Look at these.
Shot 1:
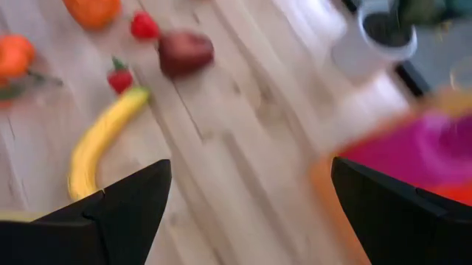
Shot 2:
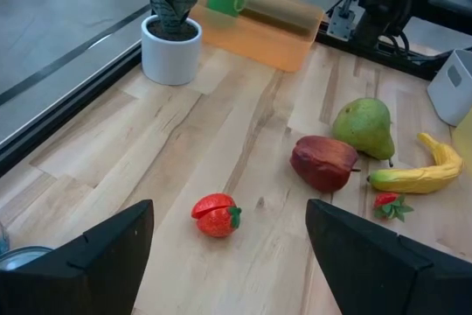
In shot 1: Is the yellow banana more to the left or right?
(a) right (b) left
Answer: (b) left
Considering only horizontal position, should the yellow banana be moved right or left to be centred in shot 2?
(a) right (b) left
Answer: (b) left
